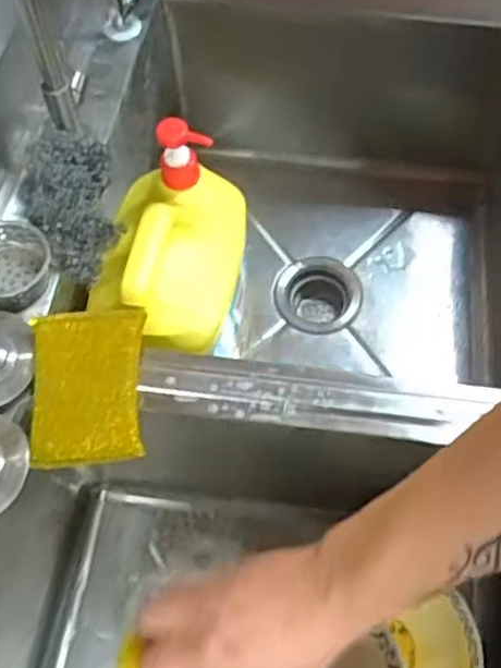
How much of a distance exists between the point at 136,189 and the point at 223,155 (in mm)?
334

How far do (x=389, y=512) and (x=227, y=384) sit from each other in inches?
8.64

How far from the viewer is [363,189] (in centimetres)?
104.8

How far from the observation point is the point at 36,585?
0.771m

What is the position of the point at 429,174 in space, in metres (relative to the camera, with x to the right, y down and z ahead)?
(0.258, -0.228, 1.037)

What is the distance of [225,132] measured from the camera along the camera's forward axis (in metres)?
1.019

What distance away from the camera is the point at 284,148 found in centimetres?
104.6

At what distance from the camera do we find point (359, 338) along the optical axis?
93.7cm

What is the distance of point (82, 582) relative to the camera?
82.1cm

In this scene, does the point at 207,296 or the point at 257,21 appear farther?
the point at 257,21

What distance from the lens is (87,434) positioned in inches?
23.80

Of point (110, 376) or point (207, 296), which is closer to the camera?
point (110, 376)

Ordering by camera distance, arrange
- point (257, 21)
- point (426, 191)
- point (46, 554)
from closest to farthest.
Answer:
point (46, 554)
point (257, 21)
point (426, 191)

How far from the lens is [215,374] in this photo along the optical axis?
627mm

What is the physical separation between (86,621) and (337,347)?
0.401 m

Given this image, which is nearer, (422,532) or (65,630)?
(422,532)

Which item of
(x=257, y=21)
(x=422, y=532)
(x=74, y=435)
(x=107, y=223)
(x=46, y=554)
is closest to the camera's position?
(x=422, y=532)

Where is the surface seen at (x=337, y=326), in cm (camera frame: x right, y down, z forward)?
(11.2, -1.1, 95.6)

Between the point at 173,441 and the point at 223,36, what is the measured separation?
1.590ft

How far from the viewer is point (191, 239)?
2.387 ft

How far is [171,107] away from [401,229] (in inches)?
13.79

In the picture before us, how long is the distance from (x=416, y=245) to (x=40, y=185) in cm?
51.6

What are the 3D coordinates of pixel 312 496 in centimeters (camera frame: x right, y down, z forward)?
(6.7, 17.1, 82.1)
